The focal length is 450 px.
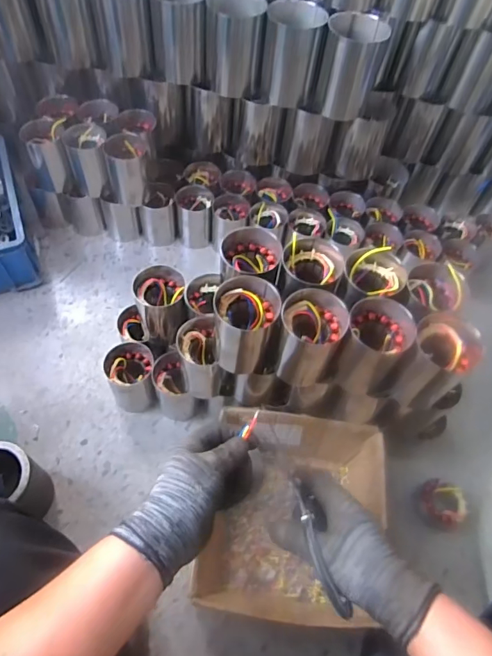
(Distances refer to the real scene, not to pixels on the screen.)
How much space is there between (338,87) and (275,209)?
0.930 feet

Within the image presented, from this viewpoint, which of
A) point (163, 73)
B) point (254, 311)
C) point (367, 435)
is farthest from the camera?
point (163, 73)

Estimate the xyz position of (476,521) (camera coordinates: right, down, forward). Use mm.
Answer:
(415, 349, 815)

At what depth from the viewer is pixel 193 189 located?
111.6 cm

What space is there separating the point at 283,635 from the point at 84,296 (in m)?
0.779

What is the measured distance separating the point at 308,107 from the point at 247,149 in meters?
0.177

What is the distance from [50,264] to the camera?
1.068 metres

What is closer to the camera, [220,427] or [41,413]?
[220,427]

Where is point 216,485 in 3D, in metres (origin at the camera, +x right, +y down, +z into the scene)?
(-0.027, 0.142, 0.407)

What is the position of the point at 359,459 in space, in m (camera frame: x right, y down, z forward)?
(0.208, 0.241, 0.832)

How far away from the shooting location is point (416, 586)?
373 mm

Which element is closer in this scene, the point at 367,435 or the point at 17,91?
the point at 367,435

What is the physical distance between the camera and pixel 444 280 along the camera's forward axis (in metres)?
0.688

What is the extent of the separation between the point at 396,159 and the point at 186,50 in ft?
1.873

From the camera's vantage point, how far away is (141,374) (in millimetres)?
880

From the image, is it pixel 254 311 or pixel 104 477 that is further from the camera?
pixel 104 477

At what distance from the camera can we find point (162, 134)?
3.605 feet

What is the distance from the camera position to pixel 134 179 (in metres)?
1.001

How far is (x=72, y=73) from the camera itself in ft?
3.341

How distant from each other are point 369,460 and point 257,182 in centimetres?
69.6

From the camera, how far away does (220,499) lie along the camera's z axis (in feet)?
1.382

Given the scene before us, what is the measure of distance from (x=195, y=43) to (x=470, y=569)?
44.80 inches

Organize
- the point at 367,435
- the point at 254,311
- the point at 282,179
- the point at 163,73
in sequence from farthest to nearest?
1. the point at 282,179
2. the point at 163,73
3. the point at 367,435
4. the point at 254,311
